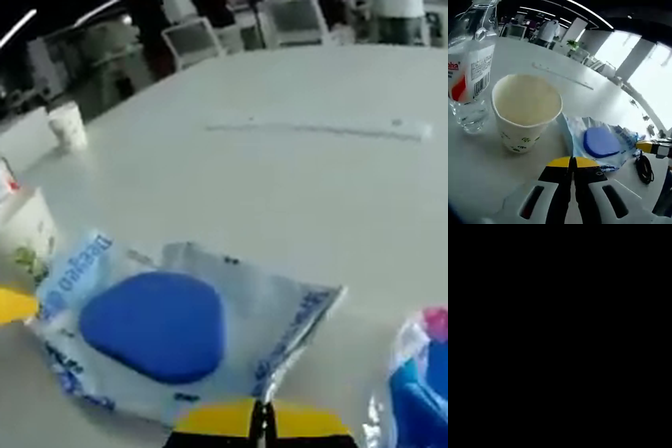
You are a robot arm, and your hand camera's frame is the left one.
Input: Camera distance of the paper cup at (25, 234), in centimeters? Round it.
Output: 25 cm
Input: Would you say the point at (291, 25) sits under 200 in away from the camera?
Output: Yes
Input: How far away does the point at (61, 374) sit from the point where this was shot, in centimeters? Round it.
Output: 19 cm
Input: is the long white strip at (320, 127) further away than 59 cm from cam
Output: No
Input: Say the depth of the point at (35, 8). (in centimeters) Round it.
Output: 376 cm
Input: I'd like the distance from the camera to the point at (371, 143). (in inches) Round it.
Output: 13 in
